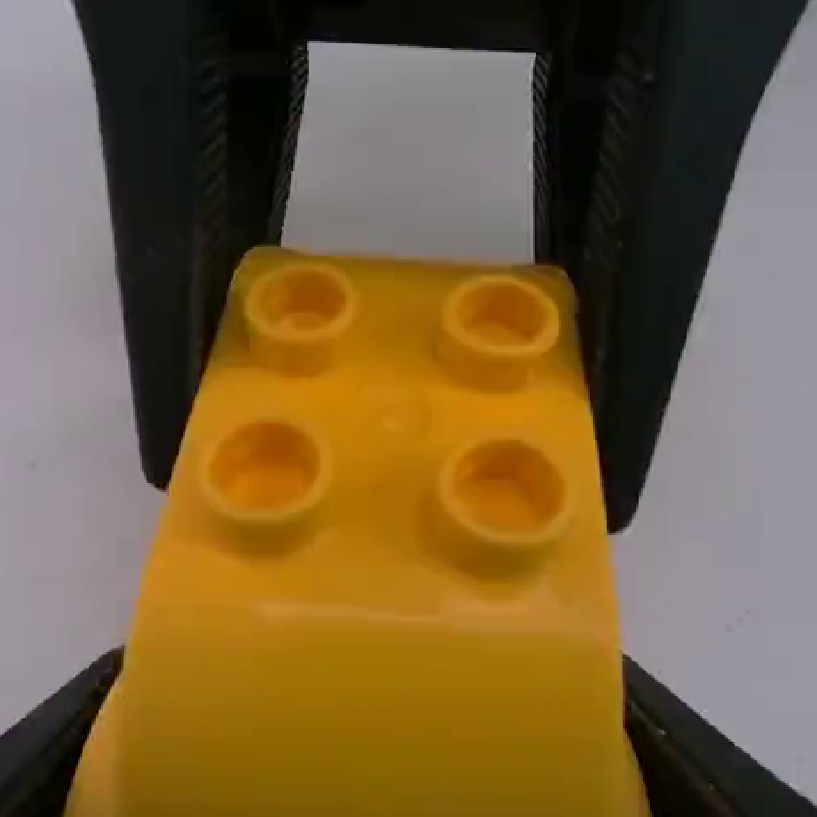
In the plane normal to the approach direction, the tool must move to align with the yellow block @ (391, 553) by 2 millimeters to the right and 42 millimeters up.
